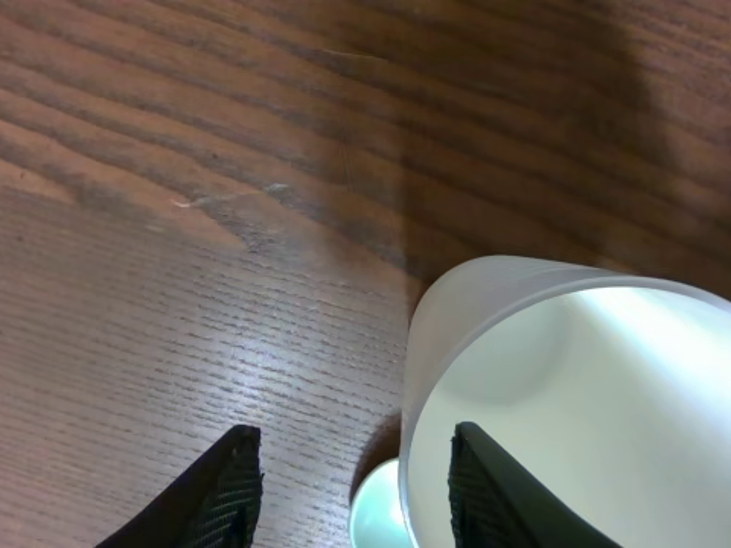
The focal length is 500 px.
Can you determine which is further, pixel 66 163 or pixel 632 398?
pixel 66 163

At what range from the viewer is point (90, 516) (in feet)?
0.613

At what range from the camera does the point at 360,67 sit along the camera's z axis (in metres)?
0.156

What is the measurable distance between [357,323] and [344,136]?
0.063 meters

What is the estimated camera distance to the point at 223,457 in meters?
0.077

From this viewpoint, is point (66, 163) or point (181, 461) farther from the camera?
point (181, 461)

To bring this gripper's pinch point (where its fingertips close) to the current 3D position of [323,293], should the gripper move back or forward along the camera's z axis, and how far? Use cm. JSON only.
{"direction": "forward", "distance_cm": 7.6}

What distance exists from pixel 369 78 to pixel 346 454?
13.2 centimetres

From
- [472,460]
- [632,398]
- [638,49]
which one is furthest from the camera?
[638,49]

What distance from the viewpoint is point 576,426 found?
15.0cm

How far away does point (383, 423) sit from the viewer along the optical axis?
0.180 metres

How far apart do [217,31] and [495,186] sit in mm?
102

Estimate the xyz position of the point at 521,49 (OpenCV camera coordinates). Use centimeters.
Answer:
(4.9, -7.0, 15.6)

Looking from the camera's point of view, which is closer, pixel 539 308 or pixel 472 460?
pixel 472 460

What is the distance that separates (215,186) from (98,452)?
0.111 meters

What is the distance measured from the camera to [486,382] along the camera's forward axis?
0.169 meters

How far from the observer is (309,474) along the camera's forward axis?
0.604ft

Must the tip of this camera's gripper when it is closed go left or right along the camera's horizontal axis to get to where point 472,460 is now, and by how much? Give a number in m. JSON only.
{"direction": "right", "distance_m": 0.022}

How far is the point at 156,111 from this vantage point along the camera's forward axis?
0.518ft

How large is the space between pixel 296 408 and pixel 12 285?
0.110 metres

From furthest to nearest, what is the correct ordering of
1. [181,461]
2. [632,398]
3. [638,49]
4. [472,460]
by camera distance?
[181,461] → [638,49] → [632,398] → [472,460]

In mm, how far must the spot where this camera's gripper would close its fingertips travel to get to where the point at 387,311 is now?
81

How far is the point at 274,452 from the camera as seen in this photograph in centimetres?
18.2

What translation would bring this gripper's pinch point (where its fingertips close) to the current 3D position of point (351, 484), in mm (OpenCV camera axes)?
(0, 45, 90)

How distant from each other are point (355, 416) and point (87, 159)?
0.421 feet

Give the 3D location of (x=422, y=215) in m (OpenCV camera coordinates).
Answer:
(0.019, -0.019, 0.166)

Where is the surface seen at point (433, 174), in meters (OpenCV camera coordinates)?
(0.022, -0.033, 0.163)
